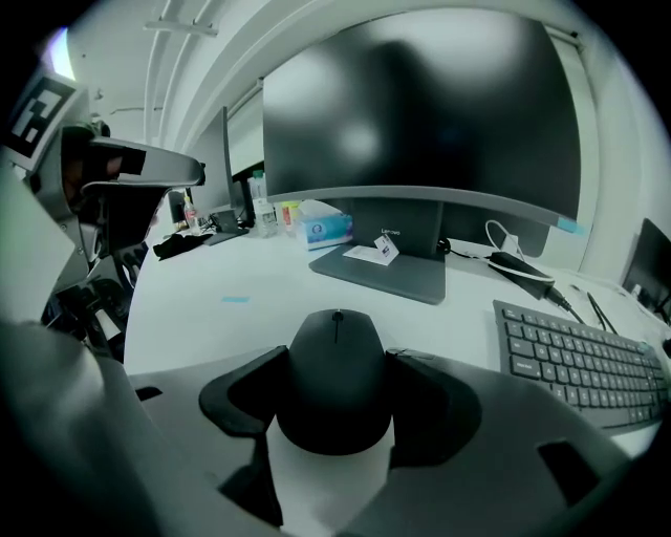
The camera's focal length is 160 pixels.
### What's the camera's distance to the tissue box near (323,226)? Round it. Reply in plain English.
The depth at the tissue box near (323,226) is 34 cm.

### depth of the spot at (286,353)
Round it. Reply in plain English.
The distance between the lens and the spot at (286,353) is 10 cm.

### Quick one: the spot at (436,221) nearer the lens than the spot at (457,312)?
nope

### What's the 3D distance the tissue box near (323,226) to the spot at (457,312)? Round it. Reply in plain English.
A string stretched from the tissue box near (323,226) to the spot at (457,312) would measure 29 cm.

